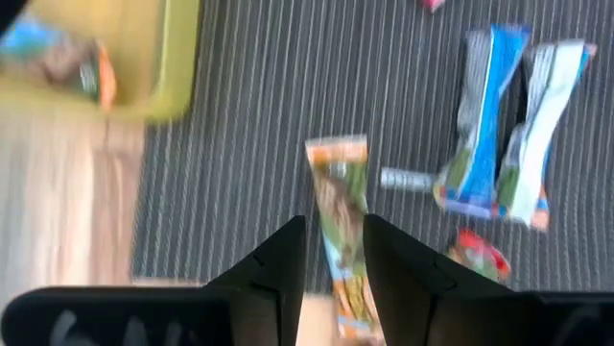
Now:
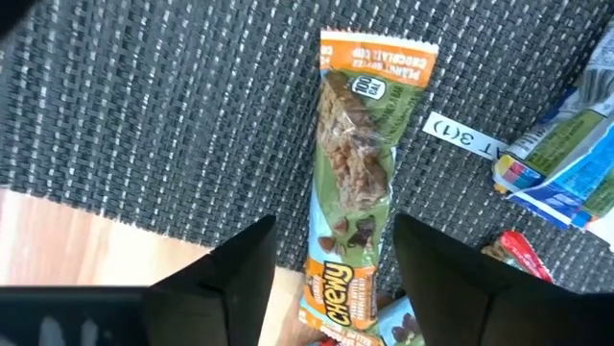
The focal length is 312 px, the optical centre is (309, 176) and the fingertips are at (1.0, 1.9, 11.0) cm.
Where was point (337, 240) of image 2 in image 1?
[346, 261]
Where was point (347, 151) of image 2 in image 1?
[336, 204]
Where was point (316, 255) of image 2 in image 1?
[336, 275]
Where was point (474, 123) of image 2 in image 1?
[410, 168]
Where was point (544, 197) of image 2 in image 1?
[468, 202]
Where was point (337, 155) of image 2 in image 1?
[331, 208]
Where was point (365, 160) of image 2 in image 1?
[348, 207]
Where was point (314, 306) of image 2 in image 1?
[346, 316]
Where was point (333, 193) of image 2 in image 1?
[336, 231]
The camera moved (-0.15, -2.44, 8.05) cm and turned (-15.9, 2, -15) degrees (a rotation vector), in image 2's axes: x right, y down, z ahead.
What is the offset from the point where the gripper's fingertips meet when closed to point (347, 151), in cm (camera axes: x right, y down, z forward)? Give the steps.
Same point in image 1: (336, 204)
Lens distortion: small
With the camera's turn undone = (336, 204) rotated by (15.9, -2, 15) degrees = (329, 122)
Disparity in y = 122 - 151 = -29 px
Pixels from centre = 122 - 176 = -54 px
Depth = (focal length * move down - pixels from centre * move ahead) / disparity = (312 * (-2.44) - (-54) * 8.05) / (-29) = (-761.28 - (-434.7)) / (-29) = -326.58 / (-29) = 11.3 cm
Right of the camera = (x - centre x) * depth / focal length = (347 - 309) * 11.3 / 312 = 1.4 cm
Down from the camera = (y - centre y) * depth / focal length = (151 - 176) * 11.3 / 312 = -0.9 cm
Offset = (right, down, depth) - fingertips = (1.4, -0.9, 11.3) - (1.0, 1.9, 11.0) = (0.4, -2.8, 0.3) cm
Between the fingers? no
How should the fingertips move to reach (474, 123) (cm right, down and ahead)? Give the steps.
Same point in image 1: (410, 168)
Lens distortion: small
With the camera's turn undone = (410, 168) rotated by (15.9, -2, 15) degrees = (412, 106)
Disparity in x = 412 - 474 = -62 px
Pixels from centre = 412 - 309 = 103 px
Depth = (focal length * move right - pixels from centre * move ahead) / disparity = (312 * (-0.15) - 103 * 8.05) / (-62) = (-46.8 - 829.15) / (-62) = -875.95 / (-62) = 14.1 cm
Right of the camera = (x - centre x) * depth / focal length = (474 - 309) * 14.1 / 312 = 7.5 cm
Down from the camera = (y - centre y) * depth / focal length = (123 - 176) * 14.1 / 312 = -2.4 cm
Offset = (right, down, depth) - fingertips = (7.5, -2.4, 14.1) - (1.0, 1.9, 11.0) = (6.5, -4.3, 3.1) cm
Between the fingers? no
